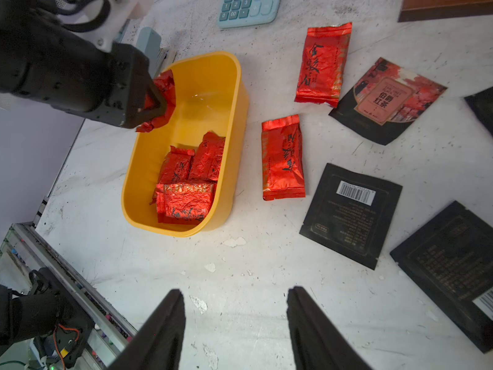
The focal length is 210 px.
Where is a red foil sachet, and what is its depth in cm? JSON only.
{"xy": [284, 184], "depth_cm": 26.3}
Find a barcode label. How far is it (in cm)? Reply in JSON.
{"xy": [349, 190], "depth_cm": 23.6}
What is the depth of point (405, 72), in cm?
24.5
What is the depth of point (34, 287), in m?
0.41
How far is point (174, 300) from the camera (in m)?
0.08
